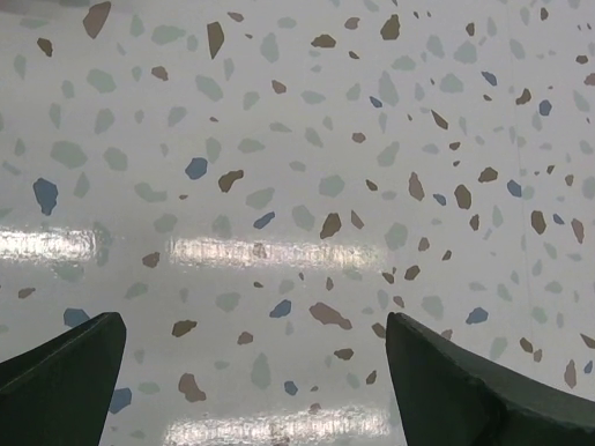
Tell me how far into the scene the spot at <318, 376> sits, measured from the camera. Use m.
0.283 m
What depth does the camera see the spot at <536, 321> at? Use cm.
34.4 cm
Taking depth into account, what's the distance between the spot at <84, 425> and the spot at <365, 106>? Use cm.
27.8 cm
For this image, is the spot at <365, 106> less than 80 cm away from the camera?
yes
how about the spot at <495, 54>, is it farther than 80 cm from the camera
no
